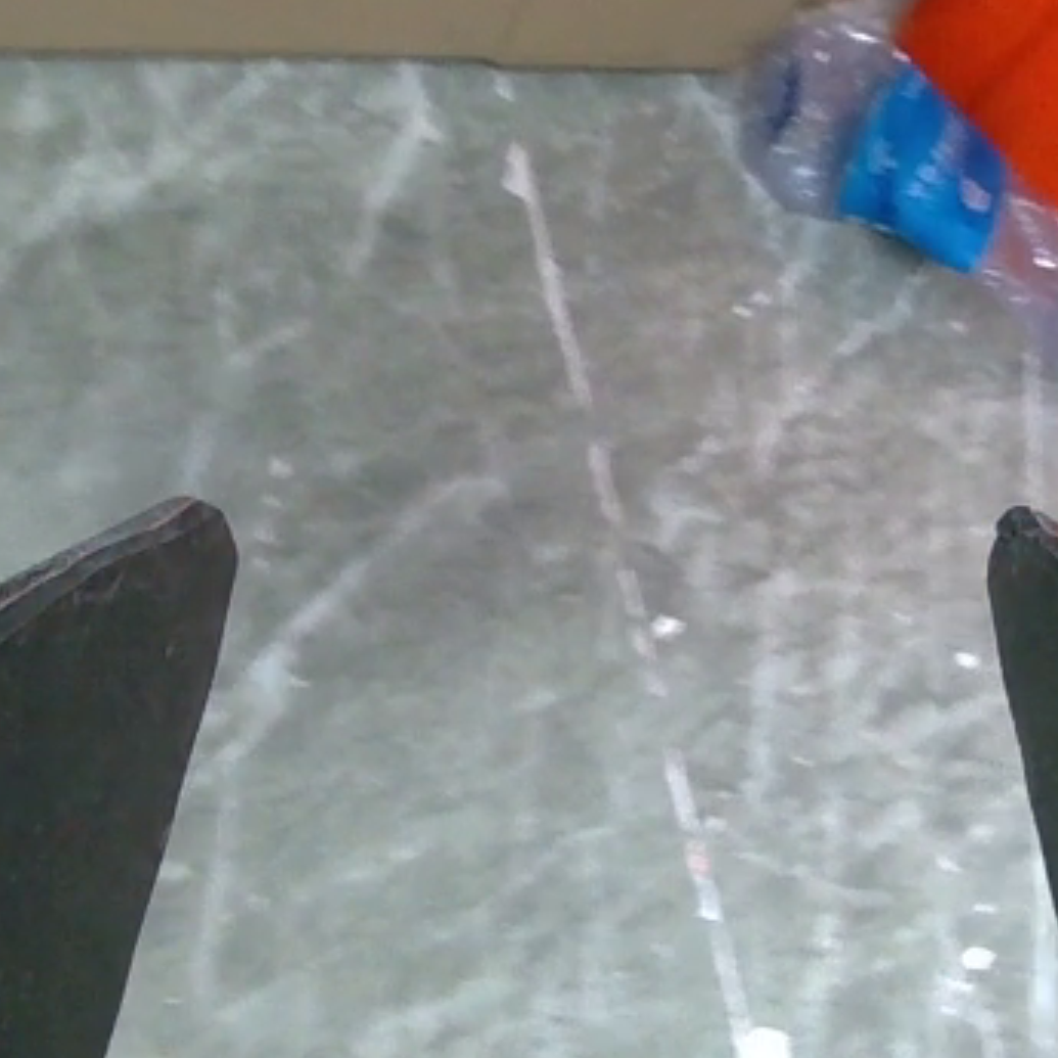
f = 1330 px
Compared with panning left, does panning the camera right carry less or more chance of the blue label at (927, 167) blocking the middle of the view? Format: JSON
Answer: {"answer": "more"}
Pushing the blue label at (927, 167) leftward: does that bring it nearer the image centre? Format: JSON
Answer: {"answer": "yes"}
